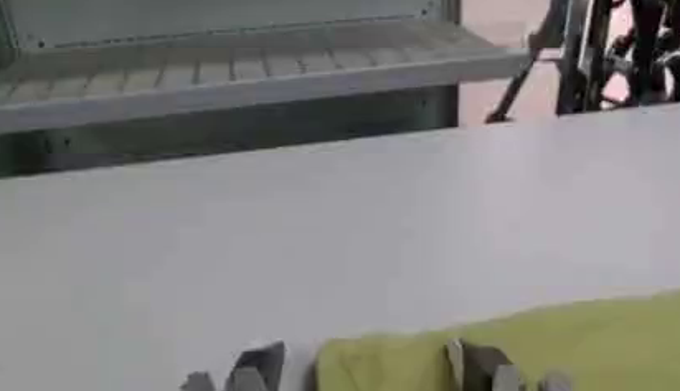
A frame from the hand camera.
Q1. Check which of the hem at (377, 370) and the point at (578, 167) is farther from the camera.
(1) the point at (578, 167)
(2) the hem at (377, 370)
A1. 1

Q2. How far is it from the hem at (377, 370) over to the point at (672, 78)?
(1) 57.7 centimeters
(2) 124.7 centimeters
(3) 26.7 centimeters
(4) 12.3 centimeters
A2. 2

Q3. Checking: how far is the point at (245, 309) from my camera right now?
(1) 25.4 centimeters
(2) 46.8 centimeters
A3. 1

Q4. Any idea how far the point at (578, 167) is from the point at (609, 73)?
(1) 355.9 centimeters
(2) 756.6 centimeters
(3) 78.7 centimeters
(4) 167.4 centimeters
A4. 3

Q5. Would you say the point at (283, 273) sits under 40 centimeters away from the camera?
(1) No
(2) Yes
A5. 2

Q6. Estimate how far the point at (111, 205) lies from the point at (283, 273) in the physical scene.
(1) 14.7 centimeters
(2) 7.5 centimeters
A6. 1

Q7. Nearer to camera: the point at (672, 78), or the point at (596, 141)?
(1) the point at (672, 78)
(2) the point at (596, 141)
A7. 2

